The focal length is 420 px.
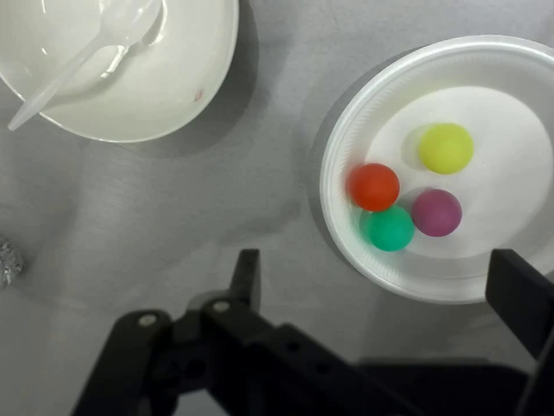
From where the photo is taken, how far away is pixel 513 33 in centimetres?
30.7

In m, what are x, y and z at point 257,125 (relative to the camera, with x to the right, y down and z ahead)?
(-0.017, -0.070, 0.361)

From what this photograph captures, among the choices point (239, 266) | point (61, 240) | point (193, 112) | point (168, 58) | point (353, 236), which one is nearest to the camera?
point (239, 266)

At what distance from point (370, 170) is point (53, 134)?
0.931 ft

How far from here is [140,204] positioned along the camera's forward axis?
0.408 m

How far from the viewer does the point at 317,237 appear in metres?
0.398

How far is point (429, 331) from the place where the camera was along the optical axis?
1.406 ft

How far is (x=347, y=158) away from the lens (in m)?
0.344

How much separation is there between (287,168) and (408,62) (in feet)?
0.433

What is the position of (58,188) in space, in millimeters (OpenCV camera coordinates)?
(-208, -19, 412)

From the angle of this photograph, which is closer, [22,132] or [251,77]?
[251,77]

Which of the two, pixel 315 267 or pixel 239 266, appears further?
pixel 315 267

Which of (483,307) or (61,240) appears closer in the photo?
(483,307)

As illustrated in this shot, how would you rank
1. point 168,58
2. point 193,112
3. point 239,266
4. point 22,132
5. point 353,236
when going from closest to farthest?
point 239,266 < point 193,112 < point 168,58 < point 353,236 < point 22,132

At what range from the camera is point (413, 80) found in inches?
12.23

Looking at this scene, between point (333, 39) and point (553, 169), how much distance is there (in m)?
0.207

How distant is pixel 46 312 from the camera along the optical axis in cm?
48.2

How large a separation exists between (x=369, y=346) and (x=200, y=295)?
0.613ft

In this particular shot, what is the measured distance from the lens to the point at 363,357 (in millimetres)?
454

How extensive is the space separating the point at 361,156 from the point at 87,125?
210mm

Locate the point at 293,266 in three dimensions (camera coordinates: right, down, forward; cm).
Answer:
(1.6, 5.8, 41.5)

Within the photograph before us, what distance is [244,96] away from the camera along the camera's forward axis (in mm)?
352

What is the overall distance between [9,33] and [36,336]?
34.9 centimetres
